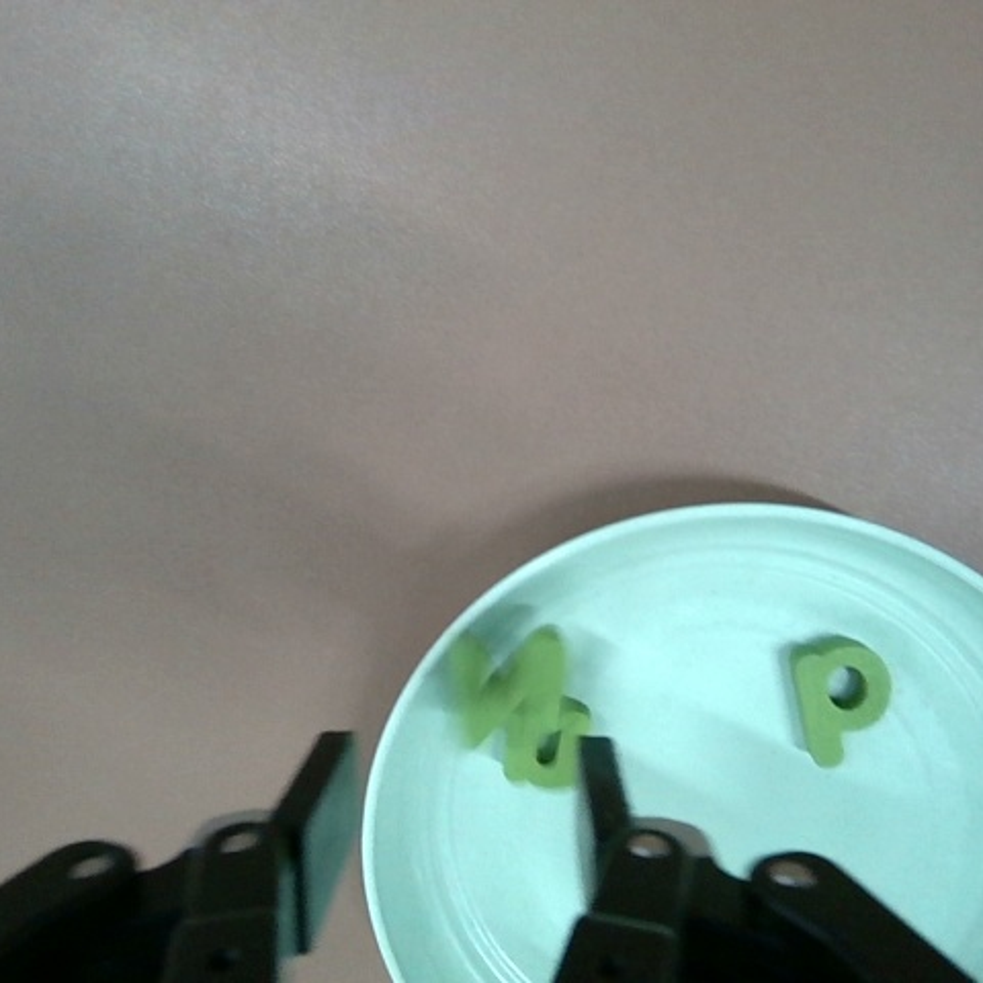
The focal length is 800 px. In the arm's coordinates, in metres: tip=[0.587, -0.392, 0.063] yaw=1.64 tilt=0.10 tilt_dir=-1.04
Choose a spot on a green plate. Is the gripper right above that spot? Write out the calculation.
Green plate: at (713, 615)
Spot straight below the gripper: (492, 707)
Offset right in the image: about 0.061 m
Offset up in the image: about 0.022 m
Image right, in the arm's axes = (cos(yaw), sin(yaw)) = (cos(1.64), sin(1.64)) = (-0.069, 0.998)
Image up, in the arm's axes = (-sin(yaw), cos(yaw)) = (-0.998, -0.069)
Move = offset right * image right + offset up * image up = 0.061 * (-0.069, 0.998) + 0.022 * (-0.998, -0.069) = (-0.026, 0.059) m
Goal = tip + move = (0.587, -0.392) + (-0.026, 0.059) = (0.561, -0.333) m
Distance to move = sqrt((-0.026)^2 + 0.059^2) = 0.064 m
Lined up (within 0.02 m)? 0.064 >= 0.02, so no
